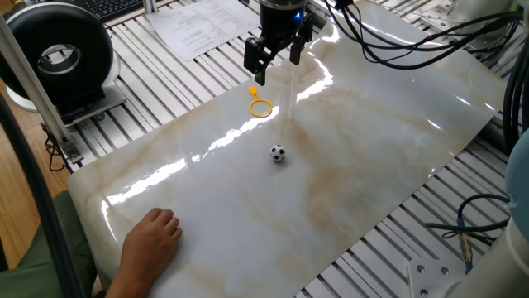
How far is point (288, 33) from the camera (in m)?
0.68
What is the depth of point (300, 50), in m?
0.74
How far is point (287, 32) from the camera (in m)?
0.68
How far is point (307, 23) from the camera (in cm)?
70.0
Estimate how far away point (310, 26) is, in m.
0.71
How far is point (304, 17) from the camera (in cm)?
69.3
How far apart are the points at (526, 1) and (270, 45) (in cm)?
39.3
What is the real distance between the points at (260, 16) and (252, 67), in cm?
8.6
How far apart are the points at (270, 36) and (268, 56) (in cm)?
3.8
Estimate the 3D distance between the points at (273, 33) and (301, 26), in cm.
9.3
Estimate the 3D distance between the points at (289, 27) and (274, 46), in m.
0.05
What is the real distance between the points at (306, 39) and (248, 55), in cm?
13.5
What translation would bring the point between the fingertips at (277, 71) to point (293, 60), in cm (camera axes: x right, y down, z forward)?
3.2, -2.5, 1.7
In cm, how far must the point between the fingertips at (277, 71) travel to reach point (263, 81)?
4.7
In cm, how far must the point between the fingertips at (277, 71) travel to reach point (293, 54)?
4.8
